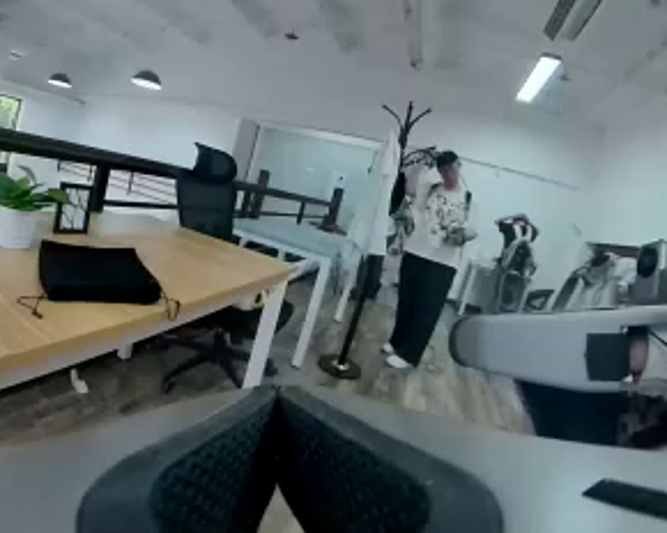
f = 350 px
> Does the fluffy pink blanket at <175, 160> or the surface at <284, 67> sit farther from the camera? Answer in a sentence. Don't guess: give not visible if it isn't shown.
not visible
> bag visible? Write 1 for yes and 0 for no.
1
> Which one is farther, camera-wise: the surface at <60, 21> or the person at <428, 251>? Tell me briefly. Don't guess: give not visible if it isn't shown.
Probably the surface at <60, 21>.
